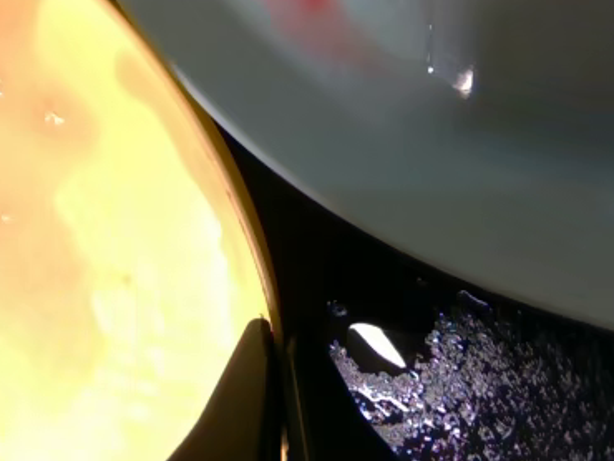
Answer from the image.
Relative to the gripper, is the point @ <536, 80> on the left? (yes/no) no
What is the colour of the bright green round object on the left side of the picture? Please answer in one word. Yellow
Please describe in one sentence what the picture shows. Dark gripper tips meet at the edge of a brightly lit yellowish round object, beside a pale grey curved surface with a reddish smear, above a dark area with glistening wet or foamy patches.
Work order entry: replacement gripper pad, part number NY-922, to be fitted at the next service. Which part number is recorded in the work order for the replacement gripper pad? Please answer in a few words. Part number NY-922
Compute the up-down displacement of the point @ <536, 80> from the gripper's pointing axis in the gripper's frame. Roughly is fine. Go 2 in up.
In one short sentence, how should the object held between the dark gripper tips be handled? Grip it gently by the rim and keep it steady.
